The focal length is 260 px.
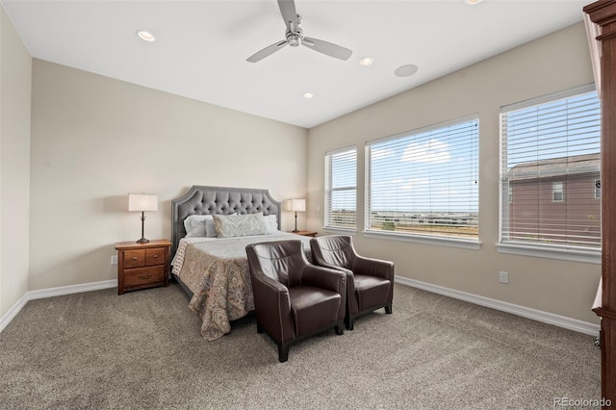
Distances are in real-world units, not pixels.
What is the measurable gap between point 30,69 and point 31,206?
1.64 meters

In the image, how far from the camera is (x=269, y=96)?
4.22 metres

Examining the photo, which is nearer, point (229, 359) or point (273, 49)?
point (229, 359)

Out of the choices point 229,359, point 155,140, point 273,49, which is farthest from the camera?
point 155,140

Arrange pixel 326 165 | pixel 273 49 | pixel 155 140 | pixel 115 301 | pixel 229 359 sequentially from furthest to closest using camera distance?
pixel 326 165
pixel 155 140
pixel 115 301
pixel 273 49
pixel 229 359

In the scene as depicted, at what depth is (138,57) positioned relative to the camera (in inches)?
124

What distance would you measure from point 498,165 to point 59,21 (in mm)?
4859

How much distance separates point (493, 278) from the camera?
121 inches

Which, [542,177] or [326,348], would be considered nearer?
[326,348]

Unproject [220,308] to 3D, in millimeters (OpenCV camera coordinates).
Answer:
(-799, 949, 2410)

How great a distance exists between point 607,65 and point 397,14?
82.9 inches

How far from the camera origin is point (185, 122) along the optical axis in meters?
4.29

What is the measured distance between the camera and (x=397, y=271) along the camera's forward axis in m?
4.08

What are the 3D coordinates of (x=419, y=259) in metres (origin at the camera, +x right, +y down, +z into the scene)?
(1.60, 0.78, 3.79)

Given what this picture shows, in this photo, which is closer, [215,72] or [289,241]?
[289,241]

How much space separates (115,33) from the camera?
2711 mm

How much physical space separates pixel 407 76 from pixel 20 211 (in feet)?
16.2

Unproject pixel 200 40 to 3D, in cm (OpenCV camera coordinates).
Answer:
(-115, -175, 281)

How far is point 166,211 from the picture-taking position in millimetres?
4145

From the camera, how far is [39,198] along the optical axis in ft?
10.7

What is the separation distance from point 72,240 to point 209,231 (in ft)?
5.56

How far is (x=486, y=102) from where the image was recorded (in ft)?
10.3

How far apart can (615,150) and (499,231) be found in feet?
8.70
